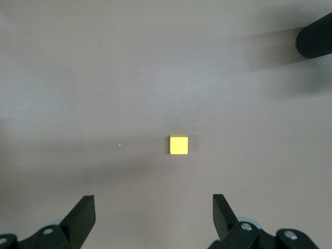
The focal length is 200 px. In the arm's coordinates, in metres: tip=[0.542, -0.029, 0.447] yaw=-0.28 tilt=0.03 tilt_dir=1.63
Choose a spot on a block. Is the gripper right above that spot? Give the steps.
Block: pixel (179, 144)
Going straight down, the gripper lands at: (164, 132)
Error right in the picture ~ 0.044 m
Error up in the picture ~ -0.032 m
Picture right, in the arm's axes = (cos(yaw), sin(yaw)) = (cos(-0.28), sin(-0.28)) = (0.961, -0.276)
Picture up, in the arm's axes = (-sin(yaw), cos(yaw)) = (0.276, 0.961)
Move = error right * picture right + error up * picture up = 0.044 * (0.961, -0.276) + (-0.032) * (0.276, 0.961) = (0.033, -0.043) m
Target = tip + move = (0.542, -0.029) + (0.033, -0.043) = (0.575, -0.072) m
Distance to move = sqrt(0.033**2 + (-0.043)**2) = 0.054 m
Lined up (within 0.02 m)? 0.054 >= 0.02, so no
